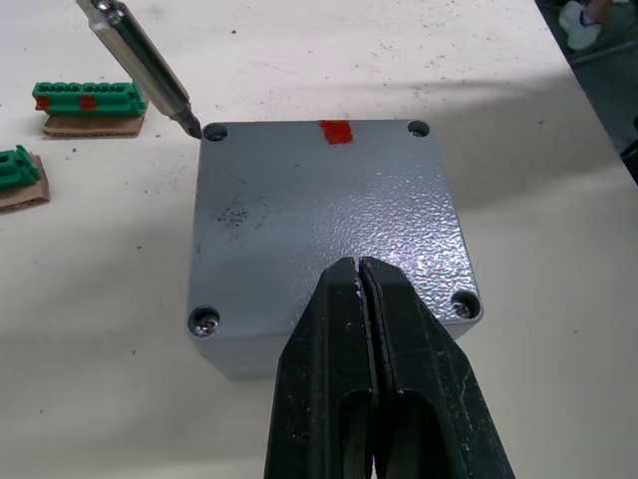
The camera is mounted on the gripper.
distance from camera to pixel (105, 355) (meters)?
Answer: ~0.142 m
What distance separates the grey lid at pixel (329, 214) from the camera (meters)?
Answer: ~0.112 m
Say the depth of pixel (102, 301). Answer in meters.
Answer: ~0.152 m
